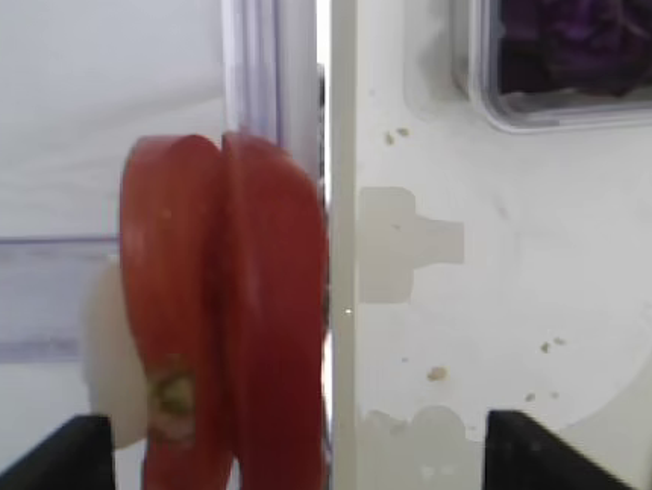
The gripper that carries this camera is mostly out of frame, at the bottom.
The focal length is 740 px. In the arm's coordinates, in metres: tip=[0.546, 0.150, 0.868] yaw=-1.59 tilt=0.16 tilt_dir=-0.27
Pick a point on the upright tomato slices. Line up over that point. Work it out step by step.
Upright tomato slices: at (226, 346)
Where the gripper would land: (296, 430)
Offset right in the picture ≈ -0.013 m
Offset up in the picture ≈ 0.013 m
Picture right, in the arm's axes = (cos(yaw), sin(yaw)) = (cos(-1.59), sin(-1.59)) = (-0.019, -1.000)
Picture up, in the arm's axes = (-sin(yaw), cos(yaw)) = (1.000, -0.019)
Move = offset right × picture right + offset up × picture up = -0.013 × (-0.019, -1.000) + 0.013 × (1.000, -0.019) = (0.013, 0.013) m
Target = tip + move = (0.546, 0.150) + (0.013, 0.013) = (0.559, 0.163) m
Length of the move = √(0.013² + 0.013²) = 0.018 m
Lined up before moving (within 0.02 m)? 0.018 < 0.02, so yes
